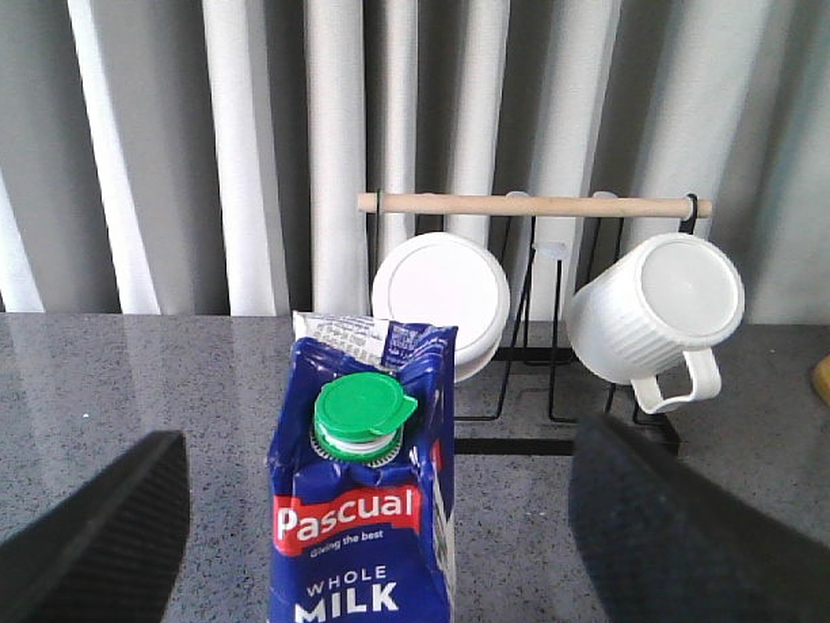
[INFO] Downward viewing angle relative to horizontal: 28°
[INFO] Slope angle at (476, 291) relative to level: 49°
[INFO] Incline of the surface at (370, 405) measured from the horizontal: 13°
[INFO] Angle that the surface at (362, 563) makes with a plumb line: 14°
